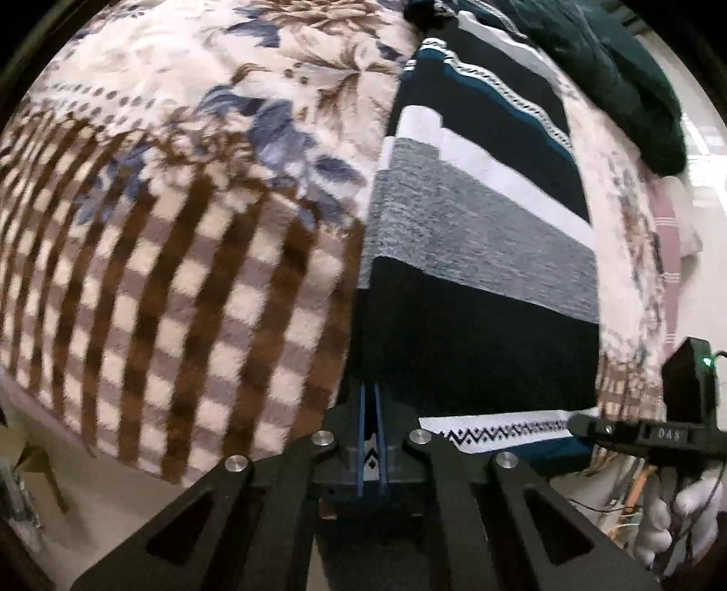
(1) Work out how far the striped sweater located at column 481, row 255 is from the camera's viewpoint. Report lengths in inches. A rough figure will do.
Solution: 7 inches
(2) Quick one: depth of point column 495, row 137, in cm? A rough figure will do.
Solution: 19 centimeters
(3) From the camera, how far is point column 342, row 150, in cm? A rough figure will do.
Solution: 17 centimeters
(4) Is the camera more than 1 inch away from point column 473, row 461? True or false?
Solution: true
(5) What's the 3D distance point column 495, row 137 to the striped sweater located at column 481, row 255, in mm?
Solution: 123 millimeters
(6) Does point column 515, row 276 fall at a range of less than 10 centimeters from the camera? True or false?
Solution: false
